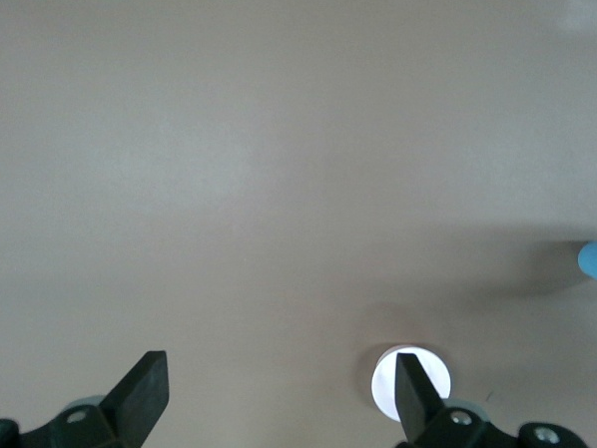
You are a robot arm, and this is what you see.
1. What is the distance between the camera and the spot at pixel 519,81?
57.4 cm
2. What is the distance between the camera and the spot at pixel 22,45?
62.1 cm
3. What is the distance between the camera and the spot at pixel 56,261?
64.2 cm
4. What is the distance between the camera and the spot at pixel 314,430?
63.1 cm
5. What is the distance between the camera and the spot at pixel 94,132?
62.3 cm
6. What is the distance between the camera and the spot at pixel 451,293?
60.2 cm
